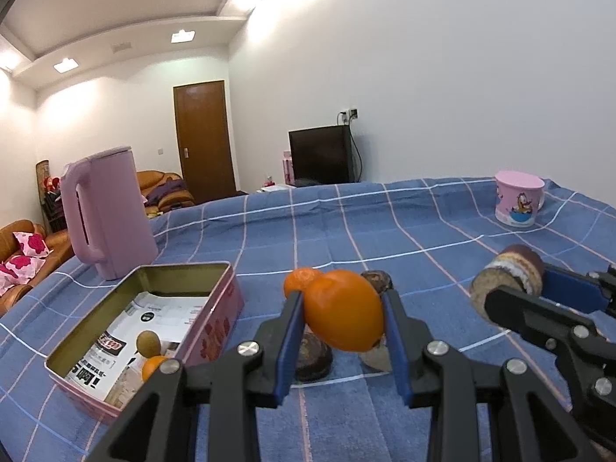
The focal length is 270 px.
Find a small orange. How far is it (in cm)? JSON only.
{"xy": [342, 305], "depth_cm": 10.6}
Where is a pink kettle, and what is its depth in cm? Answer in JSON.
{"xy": [113, 237], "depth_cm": 32.3}
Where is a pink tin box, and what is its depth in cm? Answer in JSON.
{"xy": [220, 318], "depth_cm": 21.5}
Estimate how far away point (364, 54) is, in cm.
147.8
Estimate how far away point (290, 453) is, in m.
0.12
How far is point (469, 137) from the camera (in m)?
1.14
